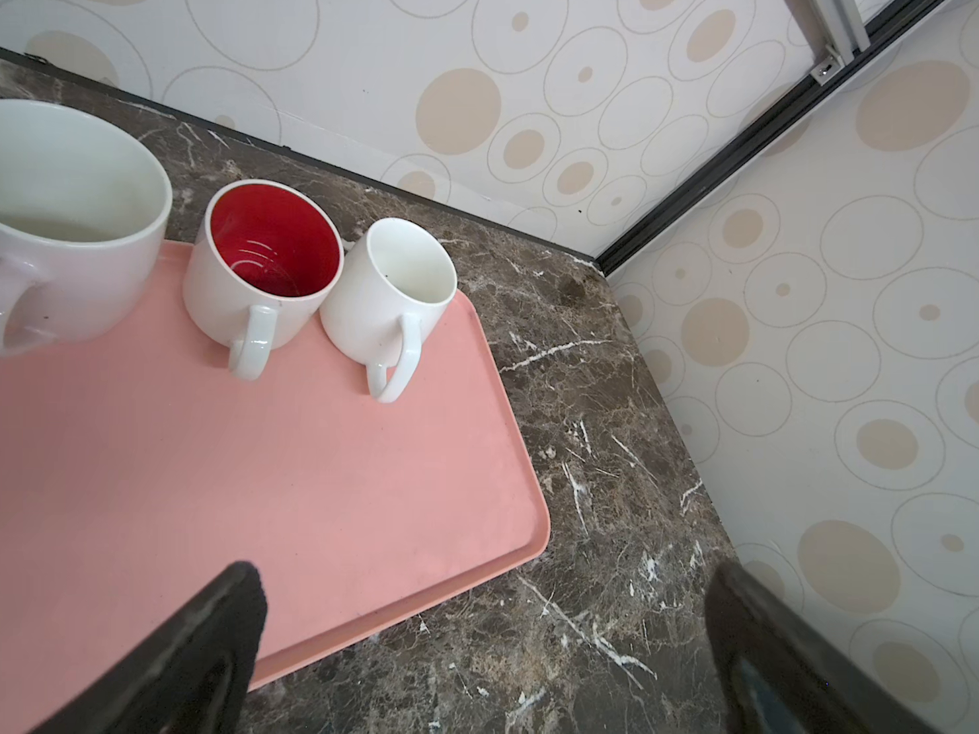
A bar sliding in from the right side of the image would reach which one last, the handle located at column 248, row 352 or the white mug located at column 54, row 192? the white mug
If this photo were rotated a quarter turn clockwise, which part would the handle end up in, bottom or top? top
Relative to the white mug, is the camera's pointing error a leftward one? no
